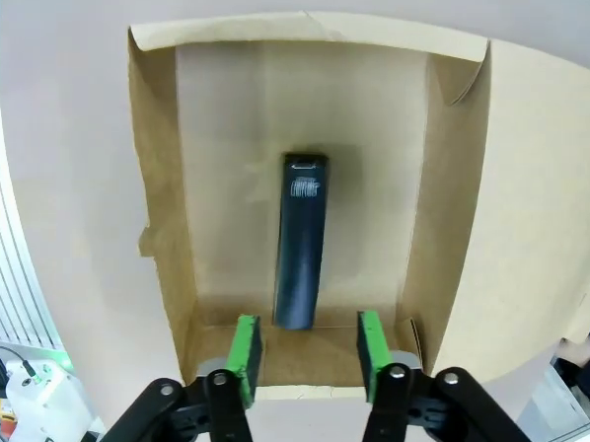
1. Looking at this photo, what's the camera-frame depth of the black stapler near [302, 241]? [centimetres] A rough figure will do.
about 23 centimetres
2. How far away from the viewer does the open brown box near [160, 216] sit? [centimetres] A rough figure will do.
about 21 centimetres
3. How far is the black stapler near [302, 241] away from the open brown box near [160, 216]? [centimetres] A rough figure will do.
about 9 centimetres
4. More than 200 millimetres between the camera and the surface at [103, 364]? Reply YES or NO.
YES
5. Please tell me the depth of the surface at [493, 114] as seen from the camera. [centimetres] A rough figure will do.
about 16 centimetres
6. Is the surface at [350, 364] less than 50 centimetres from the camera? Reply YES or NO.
YES
